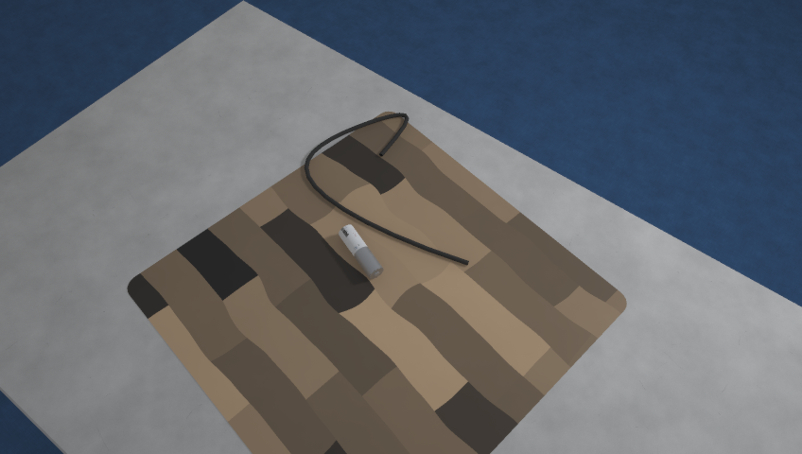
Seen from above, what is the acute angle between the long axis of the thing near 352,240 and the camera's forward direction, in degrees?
36

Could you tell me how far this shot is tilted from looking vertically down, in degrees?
33

